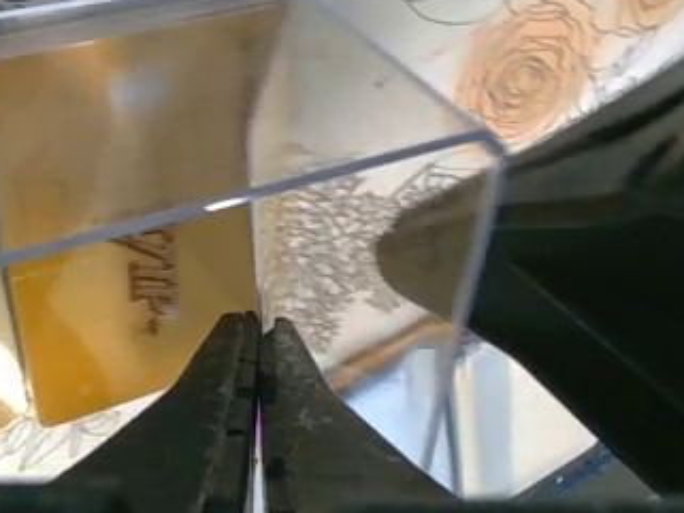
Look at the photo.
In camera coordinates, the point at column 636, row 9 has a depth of 22.2 cm.
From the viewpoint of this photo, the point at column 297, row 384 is 11.0 cm away.
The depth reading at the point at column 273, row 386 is 11.0 cm.
